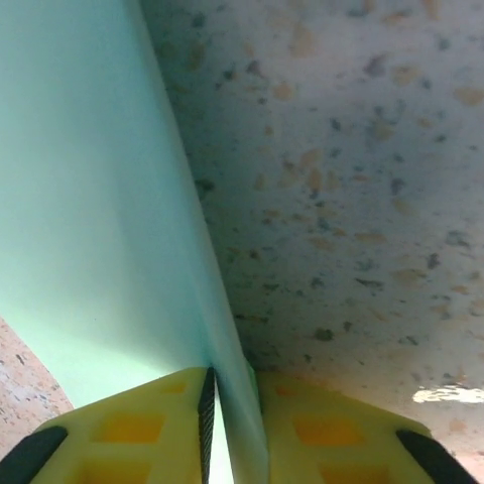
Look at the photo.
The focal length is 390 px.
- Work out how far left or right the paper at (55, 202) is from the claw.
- Left 39 millimetres.
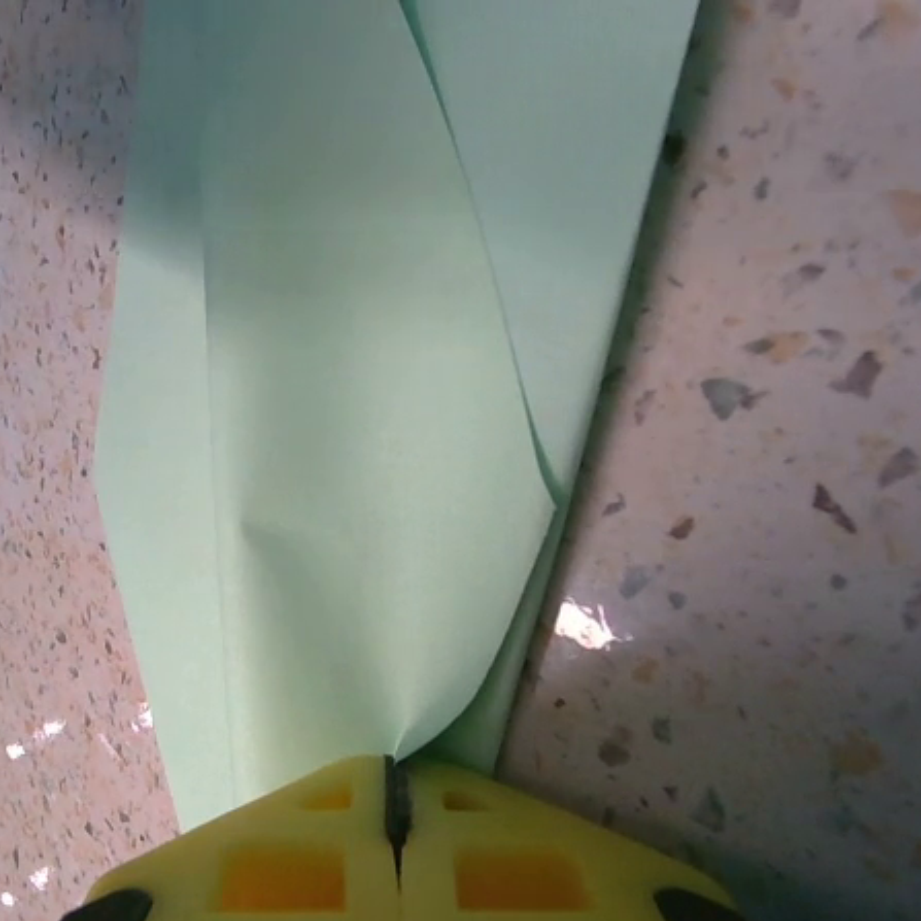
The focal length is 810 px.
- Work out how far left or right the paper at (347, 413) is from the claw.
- Left 6 millimetres.
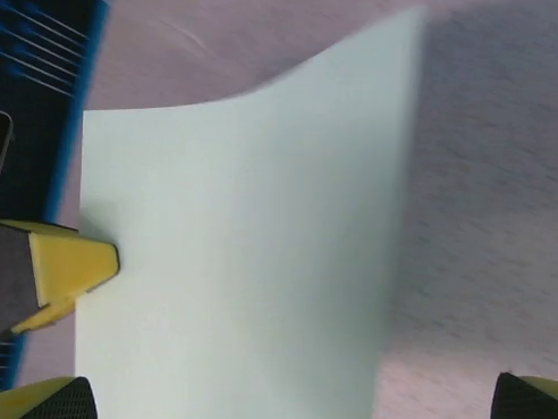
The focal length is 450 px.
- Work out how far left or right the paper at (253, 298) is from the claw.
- Left 17 millimetres.
